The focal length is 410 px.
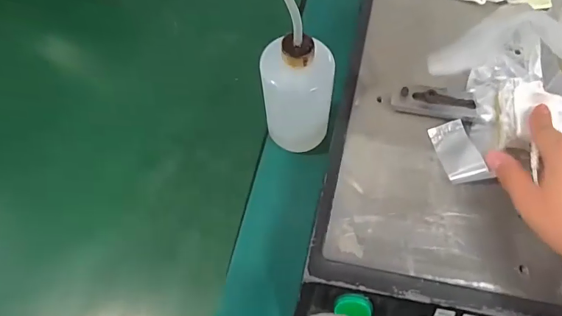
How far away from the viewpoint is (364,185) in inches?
15.43

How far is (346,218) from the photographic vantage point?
14.82 inches

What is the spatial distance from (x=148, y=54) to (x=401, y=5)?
93.1cm

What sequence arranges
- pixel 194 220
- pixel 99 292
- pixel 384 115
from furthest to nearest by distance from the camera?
pixel 194 220 > pixel 99 292 > pixel 384 115

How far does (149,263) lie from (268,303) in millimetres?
816

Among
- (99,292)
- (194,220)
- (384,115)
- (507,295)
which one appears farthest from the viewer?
(194,220)

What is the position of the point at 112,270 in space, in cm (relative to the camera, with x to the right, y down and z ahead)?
(-41.7, 28.1, 112.8)

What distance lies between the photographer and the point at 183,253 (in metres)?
1.206

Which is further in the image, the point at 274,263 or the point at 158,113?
the point at 158,113

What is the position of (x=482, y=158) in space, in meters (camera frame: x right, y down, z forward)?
(0.190, 0.001, 0.369)

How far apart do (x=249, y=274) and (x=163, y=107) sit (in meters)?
0.847

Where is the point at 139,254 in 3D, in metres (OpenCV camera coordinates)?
(-0.362, 0.249, 1.158)

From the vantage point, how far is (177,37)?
1.312 m

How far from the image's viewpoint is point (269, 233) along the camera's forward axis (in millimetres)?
462

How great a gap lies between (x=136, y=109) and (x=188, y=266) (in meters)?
0.449

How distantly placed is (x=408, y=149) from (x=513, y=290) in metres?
0.157

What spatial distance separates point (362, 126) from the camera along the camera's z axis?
0.417m

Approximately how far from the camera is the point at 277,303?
17.14 inches

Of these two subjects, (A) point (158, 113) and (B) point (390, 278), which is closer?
(B) point (390, 278)

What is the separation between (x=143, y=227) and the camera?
1.169m

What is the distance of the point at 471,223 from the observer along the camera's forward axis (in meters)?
0.369

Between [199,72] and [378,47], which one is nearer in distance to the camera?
[378,47]

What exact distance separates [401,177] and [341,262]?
0.331ft
